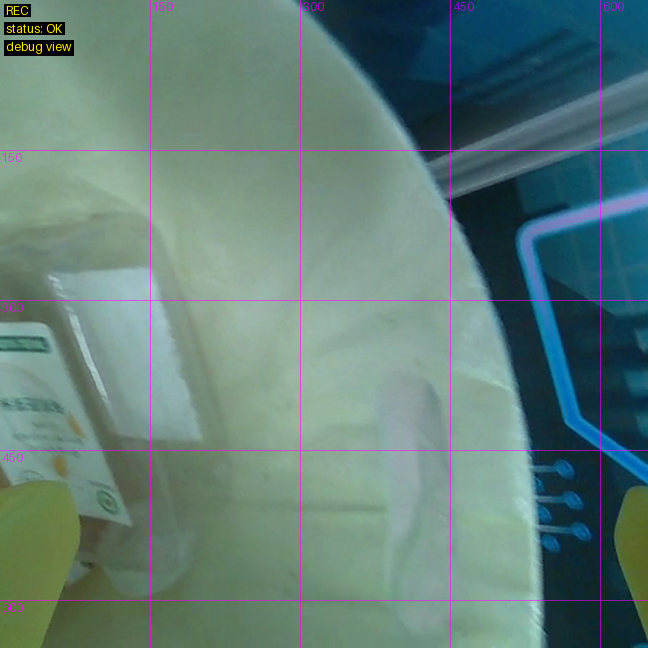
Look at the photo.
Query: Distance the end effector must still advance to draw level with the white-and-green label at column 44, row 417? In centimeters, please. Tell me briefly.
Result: Something like 9.8 cm.
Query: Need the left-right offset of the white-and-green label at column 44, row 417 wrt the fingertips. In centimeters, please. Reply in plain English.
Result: 11.6 cm left to line up with the white-and-green label at column 44, row 417.
